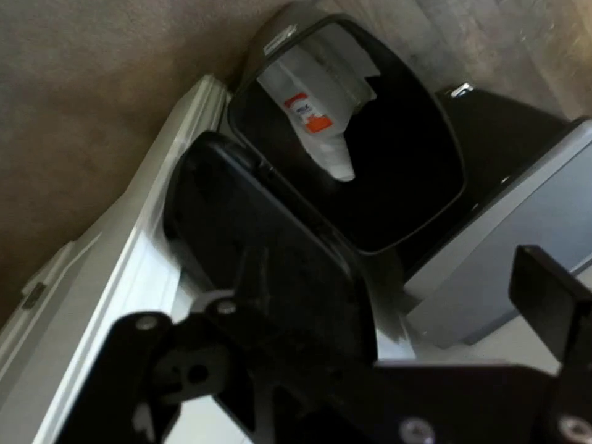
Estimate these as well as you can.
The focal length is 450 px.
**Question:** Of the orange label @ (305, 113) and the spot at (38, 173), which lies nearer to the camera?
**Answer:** the orange label @ (305, 113)

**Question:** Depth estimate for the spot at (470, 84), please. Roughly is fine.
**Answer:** 130 cm

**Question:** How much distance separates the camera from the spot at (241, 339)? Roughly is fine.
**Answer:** 10 cm

